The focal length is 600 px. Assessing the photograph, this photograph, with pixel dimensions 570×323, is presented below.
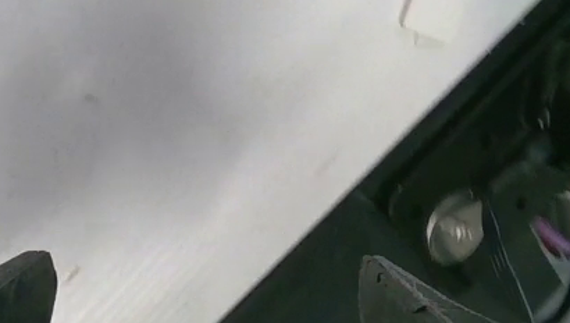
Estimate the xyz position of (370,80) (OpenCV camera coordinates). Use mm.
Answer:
(30, -29, 222)

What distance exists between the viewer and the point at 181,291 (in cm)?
21.2

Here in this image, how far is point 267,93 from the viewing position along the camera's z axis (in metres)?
0.20

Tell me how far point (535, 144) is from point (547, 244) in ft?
0.20

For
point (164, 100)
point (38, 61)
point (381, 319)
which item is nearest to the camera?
point (381, 319)

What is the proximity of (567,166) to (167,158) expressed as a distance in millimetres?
167

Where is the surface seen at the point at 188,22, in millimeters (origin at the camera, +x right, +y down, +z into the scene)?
(-30, -42, 185)

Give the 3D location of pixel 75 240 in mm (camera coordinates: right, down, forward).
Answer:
(-68, 25, 188)

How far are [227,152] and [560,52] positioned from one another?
137 mm

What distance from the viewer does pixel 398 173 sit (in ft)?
0.79

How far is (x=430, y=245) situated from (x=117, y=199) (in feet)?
0.43

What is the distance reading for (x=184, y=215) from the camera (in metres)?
0.20

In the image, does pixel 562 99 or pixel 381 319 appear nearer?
pixel 381 319

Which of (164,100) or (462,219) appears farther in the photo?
(462,219)

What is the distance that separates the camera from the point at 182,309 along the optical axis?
0.21 meters

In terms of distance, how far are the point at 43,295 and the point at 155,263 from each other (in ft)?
0.22

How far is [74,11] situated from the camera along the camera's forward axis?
169 mm

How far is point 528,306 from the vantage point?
30.2 centimetres

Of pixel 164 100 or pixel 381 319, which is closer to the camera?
pixel 381 319

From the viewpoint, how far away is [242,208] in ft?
0.70

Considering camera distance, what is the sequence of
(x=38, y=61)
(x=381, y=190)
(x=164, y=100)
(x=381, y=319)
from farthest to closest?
1. (x=381, y=190)
2. (x=164, y=100)
3. (x=38, y=61)
4. (x=381, y=319)

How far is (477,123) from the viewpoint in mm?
244

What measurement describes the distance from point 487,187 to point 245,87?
0.383ft
